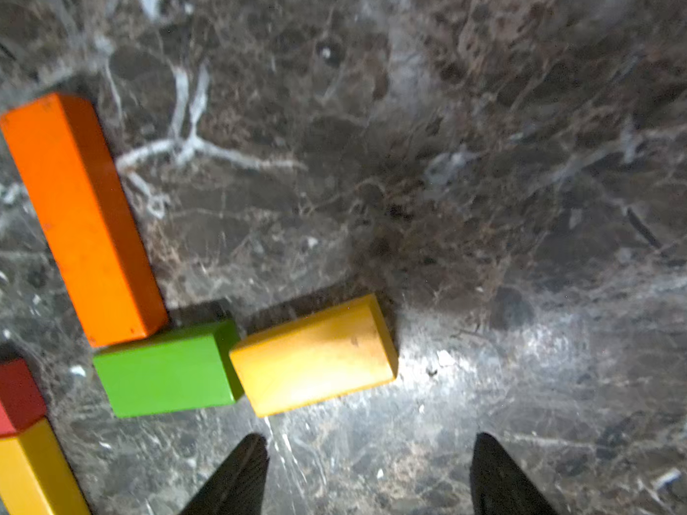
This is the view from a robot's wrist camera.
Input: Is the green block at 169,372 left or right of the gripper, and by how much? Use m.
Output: My estimate is 0.082 metres left.
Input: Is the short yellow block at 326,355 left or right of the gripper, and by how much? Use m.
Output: My estimate is 0.015 metres left.
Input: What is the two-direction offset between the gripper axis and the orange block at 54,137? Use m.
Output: It's 0.115 metres left and 0.070 metres up in the gripper's frame.
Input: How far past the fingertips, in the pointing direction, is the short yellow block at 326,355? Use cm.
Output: About 3.1 centimetres.
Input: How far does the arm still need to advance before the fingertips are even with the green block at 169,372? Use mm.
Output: 38 millimetres forward.
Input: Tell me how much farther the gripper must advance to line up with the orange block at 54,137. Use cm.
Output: Close to 6.2 centimetres.
